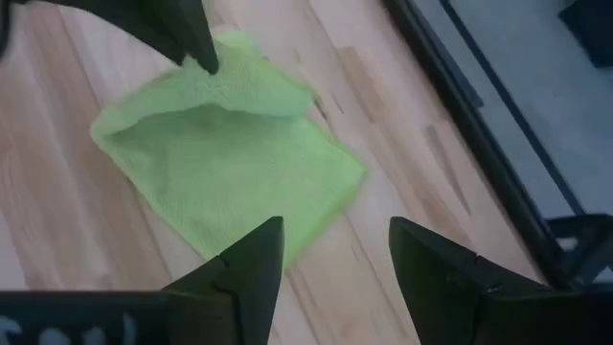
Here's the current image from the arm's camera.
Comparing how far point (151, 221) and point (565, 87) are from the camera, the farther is point (565, 87).
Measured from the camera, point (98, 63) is 0.256 metres away.
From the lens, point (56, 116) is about 0.235 metres away.
